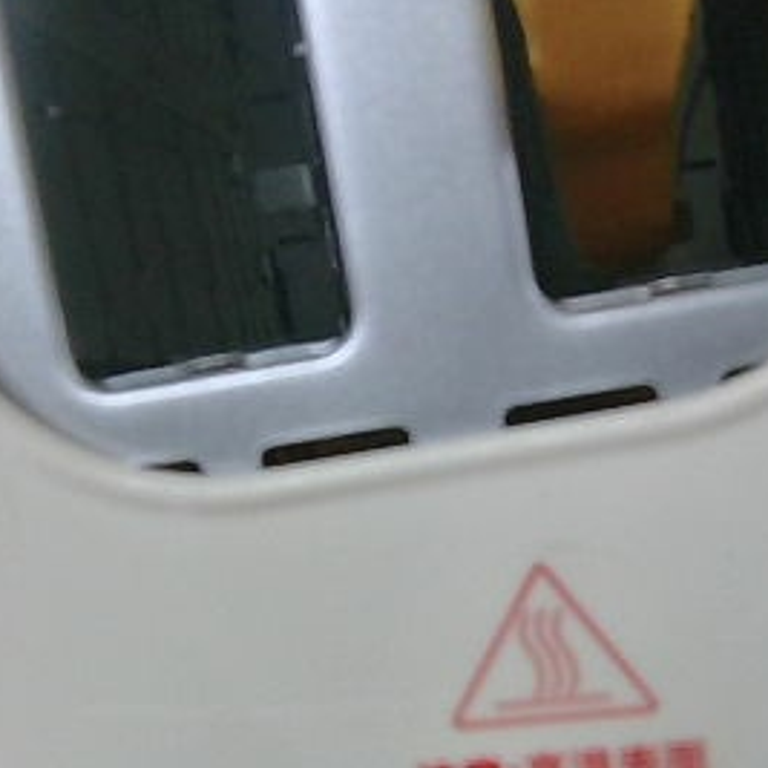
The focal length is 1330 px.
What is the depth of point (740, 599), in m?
0.115
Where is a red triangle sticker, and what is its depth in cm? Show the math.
Position in the image: (553, 668)
Edges: (543, 564), (557, 719)
Span in pixels = √((557 - 543)² + (719 - 564)²) = 156 px
True span ≈ 1.4 cm
Depth = focal length · true span / span in pixels = 1330 · 1.4 / 156 = 11.9 cm
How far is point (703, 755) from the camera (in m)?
0.116
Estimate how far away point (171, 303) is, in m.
0.130
